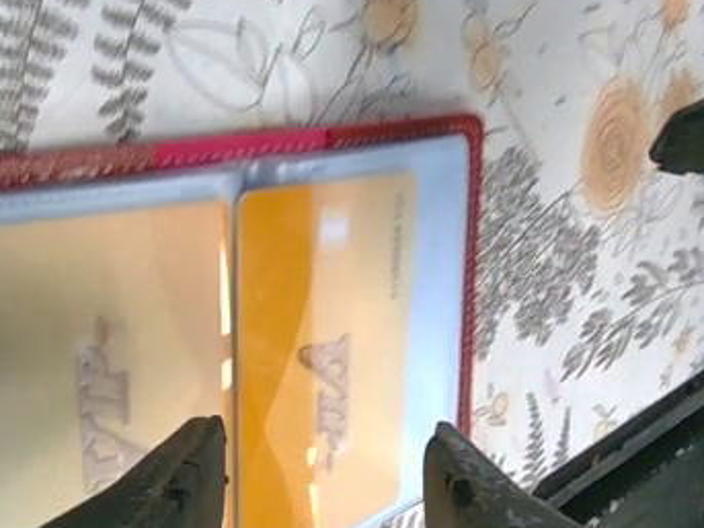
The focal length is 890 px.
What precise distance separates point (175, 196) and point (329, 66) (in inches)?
1.96

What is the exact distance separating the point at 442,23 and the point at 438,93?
16 mm

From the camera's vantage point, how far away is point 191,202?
0.166 metres

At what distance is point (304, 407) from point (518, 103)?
4.18 inches

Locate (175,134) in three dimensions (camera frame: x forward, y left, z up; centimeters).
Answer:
(16.9, 3.4, 2.4)

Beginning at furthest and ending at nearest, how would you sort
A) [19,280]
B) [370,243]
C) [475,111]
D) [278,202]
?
[475,111] → [370,243] → [278,202] → [19,280]

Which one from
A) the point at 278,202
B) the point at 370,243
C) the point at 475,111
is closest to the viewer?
the point at 278,202

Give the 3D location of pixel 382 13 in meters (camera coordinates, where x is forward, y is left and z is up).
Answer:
(0.201, -0.007, 0.056)

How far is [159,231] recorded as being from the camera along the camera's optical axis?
16.2 centimetres

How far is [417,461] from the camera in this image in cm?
23.3

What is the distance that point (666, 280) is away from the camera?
337mm

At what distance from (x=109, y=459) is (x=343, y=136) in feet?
0.279

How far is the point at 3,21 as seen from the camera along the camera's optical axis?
0.463 ft

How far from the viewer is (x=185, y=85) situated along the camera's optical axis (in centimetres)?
16.8

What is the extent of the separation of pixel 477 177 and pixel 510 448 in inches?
3.80

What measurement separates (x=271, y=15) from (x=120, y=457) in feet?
0.301

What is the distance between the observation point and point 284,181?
180mm

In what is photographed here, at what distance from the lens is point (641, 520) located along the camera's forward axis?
36.7 cm

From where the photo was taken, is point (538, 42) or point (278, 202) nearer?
point (278, 202)

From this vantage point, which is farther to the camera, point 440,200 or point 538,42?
point 538,42

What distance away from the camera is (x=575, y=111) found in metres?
0.268

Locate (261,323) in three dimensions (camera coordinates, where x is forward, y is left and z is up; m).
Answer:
(0.182, 0.019, -0.012)

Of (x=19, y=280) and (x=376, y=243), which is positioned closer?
(x=19, y=280)
